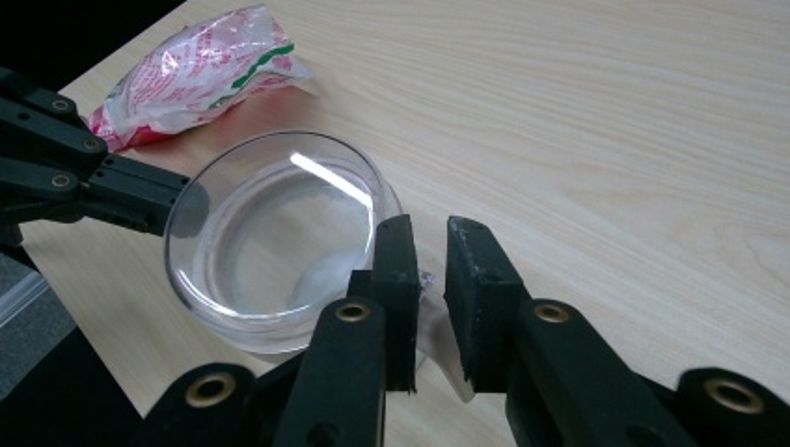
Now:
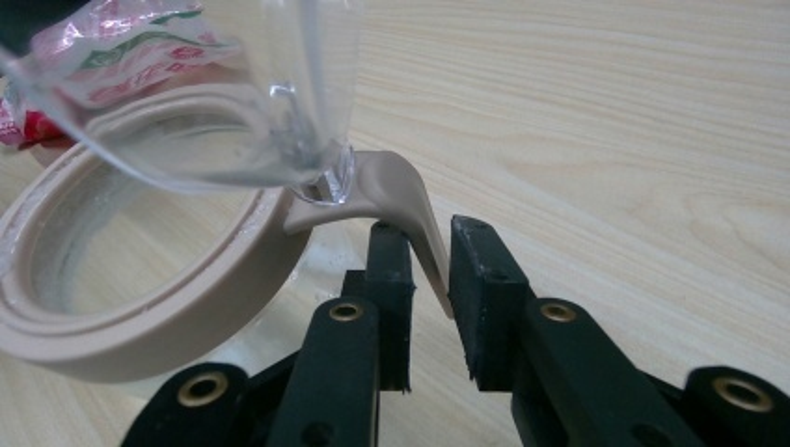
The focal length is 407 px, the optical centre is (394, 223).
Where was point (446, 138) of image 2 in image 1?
[511, 163]
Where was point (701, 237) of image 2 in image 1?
[728, 261]
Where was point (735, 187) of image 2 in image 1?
[757, 219]
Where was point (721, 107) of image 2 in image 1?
[749, 146]
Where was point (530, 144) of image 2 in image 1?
[584, 173]
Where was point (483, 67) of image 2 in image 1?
[539, 96]
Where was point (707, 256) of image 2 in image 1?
[732, 276]
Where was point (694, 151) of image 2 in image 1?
[724, 186]
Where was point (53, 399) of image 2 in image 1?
hidden
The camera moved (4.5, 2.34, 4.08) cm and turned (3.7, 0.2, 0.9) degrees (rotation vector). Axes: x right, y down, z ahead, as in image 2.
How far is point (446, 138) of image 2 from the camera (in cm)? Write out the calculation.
In image 1: (511, 163)
Lens distortion: small
Corrected for the turn = (511, 163) rotated by (-3.7, -0.2, -0.9) degrees = (508, 188)
Disparity in x = 508 - 446 = 62 px
Pixels from centre = 508 - 394 = 114 px
Depth = (focal length · move right - pixels from centre · move ahead) / disparity = (407 · 4.5 - 114 · 4.08) / 62 = (1831.5 - 465.12) / 62 = 1366.38 / 62 = 22.0 cm
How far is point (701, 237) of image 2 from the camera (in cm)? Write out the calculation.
In image 1: (728, 261)
Lens distortion: small
Corrected for the turn = (728, 261) rotated by (-3.7, -0.2, -0.9) degrees = (729, 282)
Disparity in y = 282 - 237 = 45 px
Pixels from centre = 282 - 223 = 59 px
Depth = (focal length · move down - pixels from centre · move ahead) / disparity = (407 · 2.34 - 59 · 4.08) / 45 = (952.38 - 240.72) / 45 = 711.66 / 45 = 15.8 cm
